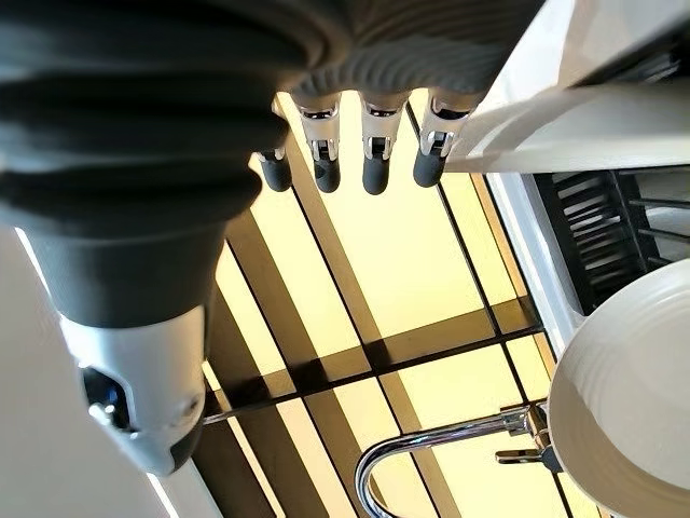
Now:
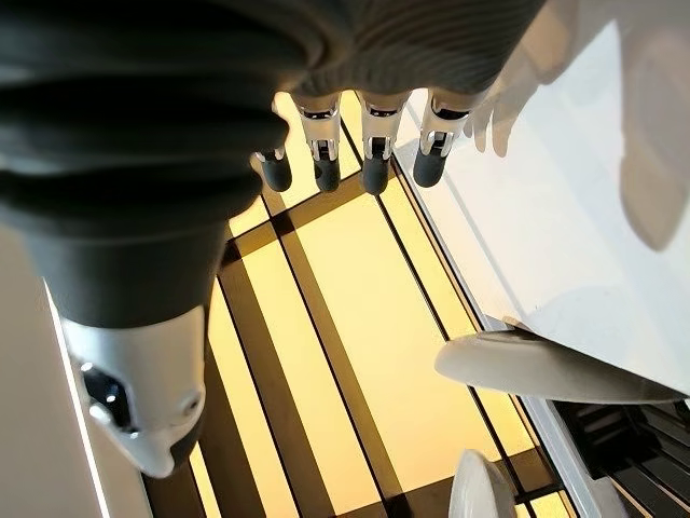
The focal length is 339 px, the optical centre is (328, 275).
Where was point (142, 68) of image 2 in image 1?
on the gripper
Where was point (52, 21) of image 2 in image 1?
on the gripper
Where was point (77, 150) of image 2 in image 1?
on the gripper
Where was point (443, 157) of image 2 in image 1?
on the gripper
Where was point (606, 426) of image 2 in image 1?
[608, 261]
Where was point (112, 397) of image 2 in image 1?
on the gripper
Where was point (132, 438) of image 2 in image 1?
on the gripper
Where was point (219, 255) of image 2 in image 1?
on the gripper
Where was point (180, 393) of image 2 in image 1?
on the gripper
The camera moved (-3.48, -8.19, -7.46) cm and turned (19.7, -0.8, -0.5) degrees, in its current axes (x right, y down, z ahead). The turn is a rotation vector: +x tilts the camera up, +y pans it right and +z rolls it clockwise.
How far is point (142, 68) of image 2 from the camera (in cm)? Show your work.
In image 1: it moves with the camera, so can't triangulate
Estimated depth ~ 4.4 cm
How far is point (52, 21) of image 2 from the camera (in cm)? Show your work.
In image 1: it moves with the camera, so can't triangulate
Estimated depth ~ 3.8 cm
